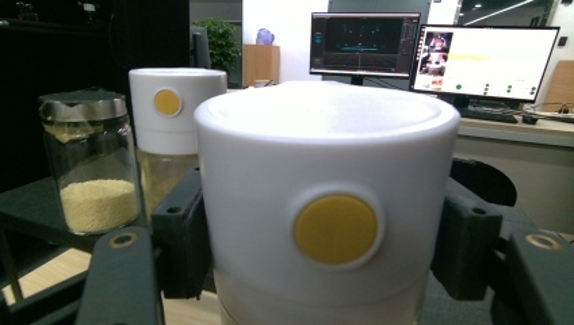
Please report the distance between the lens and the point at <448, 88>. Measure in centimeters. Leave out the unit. 156.6
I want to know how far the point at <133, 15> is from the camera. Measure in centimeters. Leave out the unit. 135.9
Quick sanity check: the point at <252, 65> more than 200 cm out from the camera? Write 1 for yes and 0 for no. 1
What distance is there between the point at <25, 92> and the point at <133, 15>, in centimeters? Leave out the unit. 55.9
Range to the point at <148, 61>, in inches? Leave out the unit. 56.0
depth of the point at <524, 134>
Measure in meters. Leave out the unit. 1.293
